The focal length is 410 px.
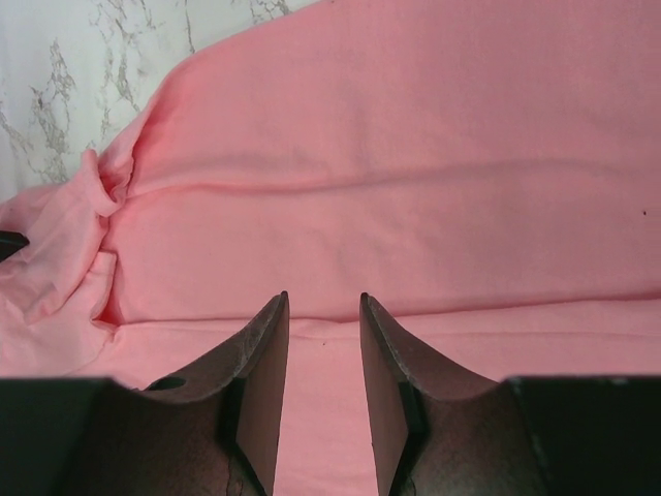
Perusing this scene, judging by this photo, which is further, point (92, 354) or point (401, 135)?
point (92, 354)

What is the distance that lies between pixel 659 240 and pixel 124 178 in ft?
1.065

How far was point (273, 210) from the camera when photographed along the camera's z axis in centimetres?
25.2

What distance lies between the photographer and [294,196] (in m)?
0.244

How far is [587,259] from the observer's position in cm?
17.9

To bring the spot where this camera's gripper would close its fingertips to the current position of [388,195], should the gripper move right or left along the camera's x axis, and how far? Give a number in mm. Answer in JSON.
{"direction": "right", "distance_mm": 34}

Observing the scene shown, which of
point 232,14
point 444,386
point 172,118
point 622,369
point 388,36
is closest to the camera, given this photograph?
point 444,386

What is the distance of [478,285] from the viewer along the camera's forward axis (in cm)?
20.1

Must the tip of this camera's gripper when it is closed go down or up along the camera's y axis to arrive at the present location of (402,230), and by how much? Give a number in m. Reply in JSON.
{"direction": "up", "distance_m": 0.030}

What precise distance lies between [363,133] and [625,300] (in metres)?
0.147

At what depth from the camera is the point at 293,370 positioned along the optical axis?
25.6 centimetres

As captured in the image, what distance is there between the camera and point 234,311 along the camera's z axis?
27.4 centimetres

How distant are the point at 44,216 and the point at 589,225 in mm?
411

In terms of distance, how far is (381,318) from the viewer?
0.117 m

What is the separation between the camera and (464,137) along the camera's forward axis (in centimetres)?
19.8

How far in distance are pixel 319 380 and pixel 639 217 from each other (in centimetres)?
18.4

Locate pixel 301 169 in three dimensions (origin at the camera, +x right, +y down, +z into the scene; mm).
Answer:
(-16, -47, 240)

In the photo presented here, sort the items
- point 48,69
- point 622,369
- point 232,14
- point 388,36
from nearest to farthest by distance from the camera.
point 622,369 < point 388,36 < point 232,14 < point 48,69

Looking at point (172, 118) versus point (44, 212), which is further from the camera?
point (44, 212)

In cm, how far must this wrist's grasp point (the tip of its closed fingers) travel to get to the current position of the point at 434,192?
9.4

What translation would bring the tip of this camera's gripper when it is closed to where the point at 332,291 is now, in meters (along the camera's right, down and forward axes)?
(0.004, 0.005, 0.090)

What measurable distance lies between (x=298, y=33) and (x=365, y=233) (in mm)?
122

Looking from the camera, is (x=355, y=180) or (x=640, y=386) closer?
(x=640, y=386)

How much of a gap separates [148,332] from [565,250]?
11.41 inches

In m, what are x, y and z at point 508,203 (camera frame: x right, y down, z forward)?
(0.086, -0.022, 0.191)

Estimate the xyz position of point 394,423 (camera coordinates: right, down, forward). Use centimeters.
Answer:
(1.2, 3.3, 7.6)

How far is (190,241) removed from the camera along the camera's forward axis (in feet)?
0.939
